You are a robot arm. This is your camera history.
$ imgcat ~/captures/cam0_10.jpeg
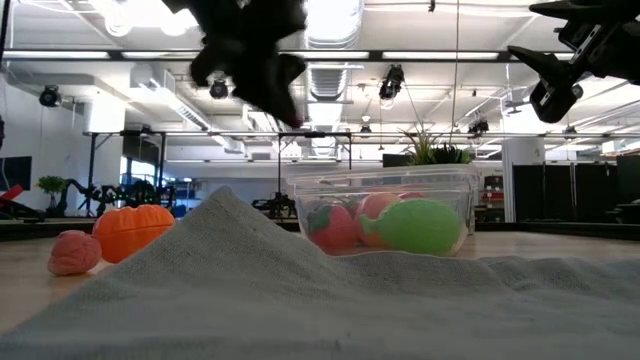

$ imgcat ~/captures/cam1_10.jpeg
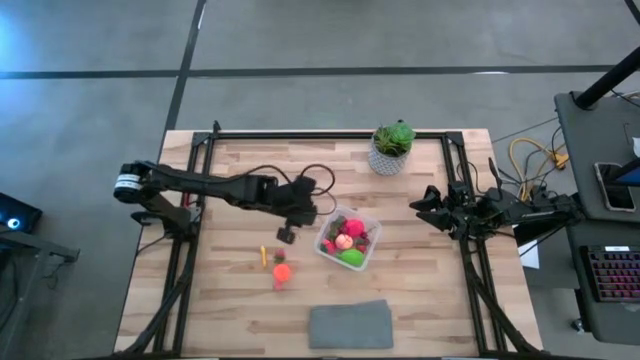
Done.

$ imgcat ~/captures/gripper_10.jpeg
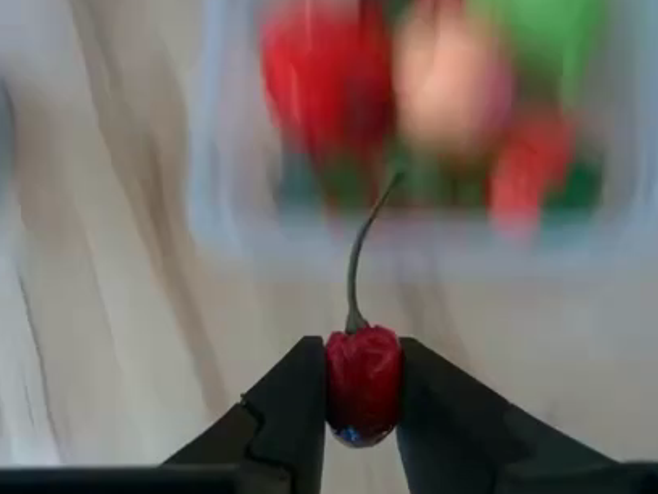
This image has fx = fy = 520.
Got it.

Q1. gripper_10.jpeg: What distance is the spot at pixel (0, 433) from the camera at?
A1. around 295mm

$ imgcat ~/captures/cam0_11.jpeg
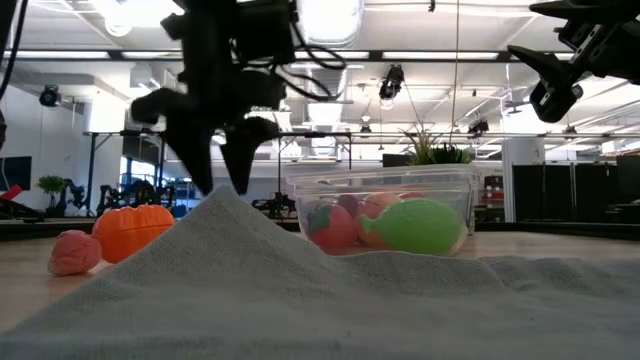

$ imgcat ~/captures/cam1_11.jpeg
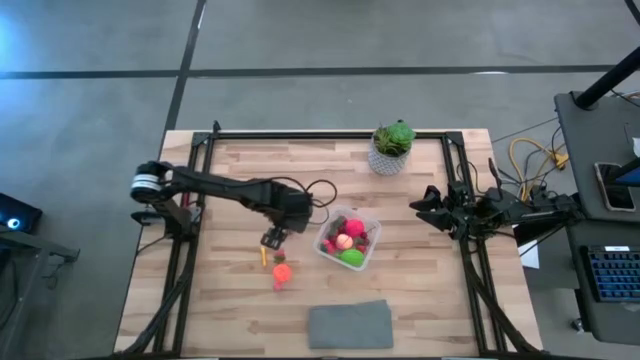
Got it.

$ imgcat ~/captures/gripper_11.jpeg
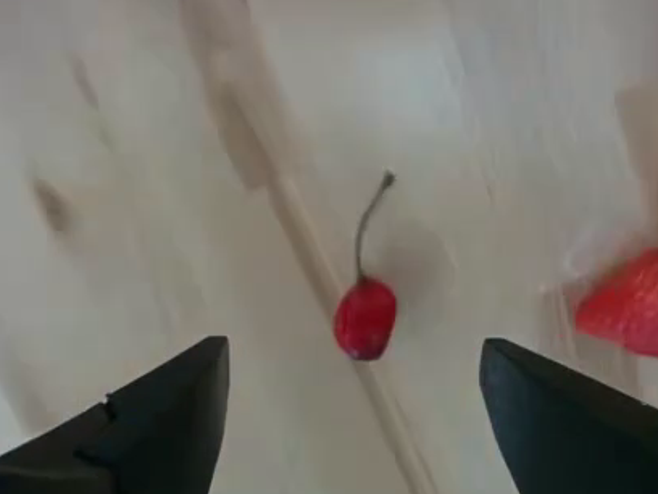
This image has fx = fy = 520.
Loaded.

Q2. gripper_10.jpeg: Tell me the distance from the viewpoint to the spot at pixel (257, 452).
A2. around 60mm

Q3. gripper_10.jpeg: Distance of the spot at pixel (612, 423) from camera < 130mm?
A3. no

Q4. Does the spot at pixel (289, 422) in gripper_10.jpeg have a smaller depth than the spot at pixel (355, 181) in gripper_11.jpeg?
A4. yes

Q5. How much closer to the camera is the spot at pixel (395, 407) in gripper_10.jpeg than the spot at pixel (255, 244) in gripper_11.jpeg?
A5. 75mm

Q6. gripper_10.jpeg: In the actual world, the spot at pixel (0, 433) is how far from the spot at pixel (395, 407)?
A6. around 301mm

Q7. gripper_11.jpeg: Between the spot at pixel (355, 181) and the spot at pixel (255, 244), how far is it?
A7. around 37mm

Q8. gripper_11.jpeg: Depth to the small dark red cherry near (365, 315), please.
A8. around 159mm

